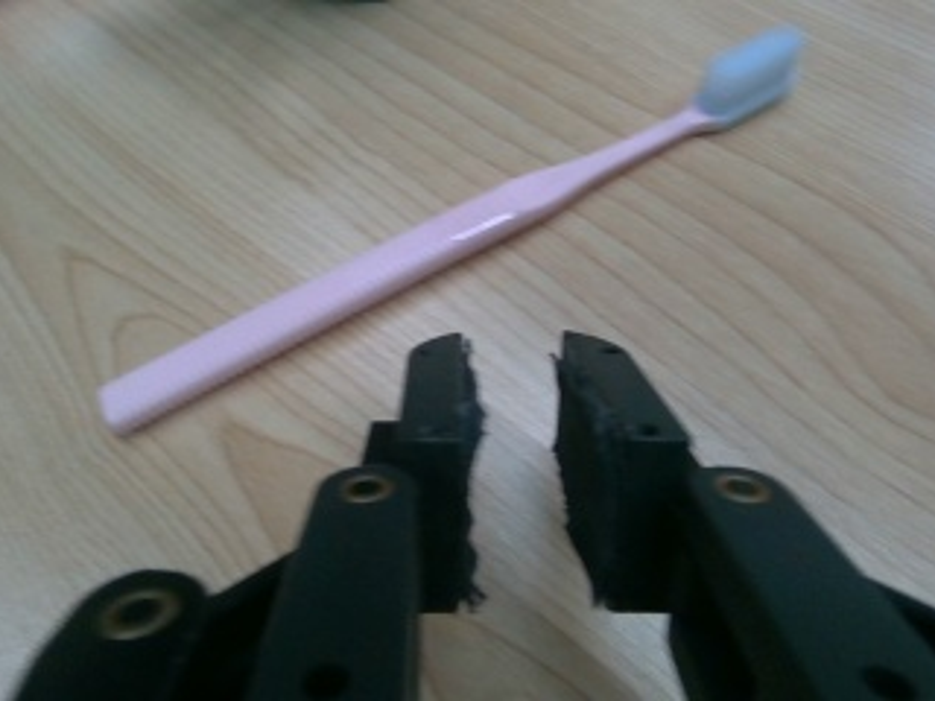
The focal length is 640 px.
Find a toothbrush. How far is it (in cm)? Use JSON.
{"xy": [749, 80], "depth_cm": 15.9}
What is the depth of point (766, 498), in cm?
6.8
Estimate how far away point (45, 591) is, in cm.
12.7
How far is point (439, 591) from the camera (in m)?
0.077
